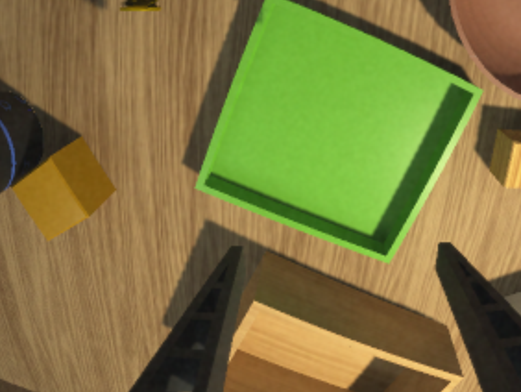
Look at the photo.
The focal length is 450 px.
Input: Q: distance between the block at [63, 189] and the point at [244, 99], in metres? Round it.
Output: 0.13
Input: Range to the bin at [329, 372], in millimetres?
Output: 358
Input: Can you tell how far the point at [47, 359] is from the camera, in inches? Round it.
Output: 16
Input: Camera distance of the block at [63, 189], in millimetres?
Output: 268
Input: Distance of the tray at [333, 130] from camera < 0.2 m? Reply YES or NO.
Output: NO.
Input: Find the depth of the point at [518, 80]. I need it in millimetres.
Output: 224
